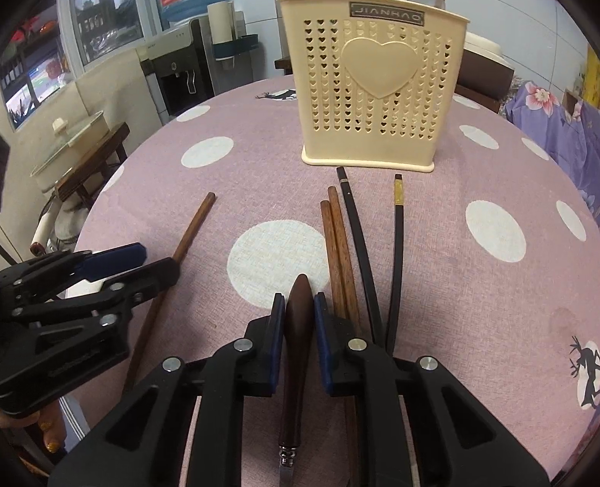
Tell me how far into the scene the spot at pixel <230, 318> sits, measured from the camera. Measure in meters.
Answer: 0.132 m
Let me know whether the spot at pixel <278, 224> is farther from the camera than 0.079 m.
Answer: yes
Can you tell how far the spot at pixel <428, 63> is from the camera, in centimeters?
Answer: 11.5 cm
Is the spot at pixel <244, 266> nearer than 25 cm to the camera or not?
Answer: yes
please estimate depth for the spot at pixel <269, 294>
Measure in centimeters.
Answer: 14.0 cm
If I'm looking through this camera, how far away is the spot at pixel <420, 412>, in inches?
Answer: 2.0 in
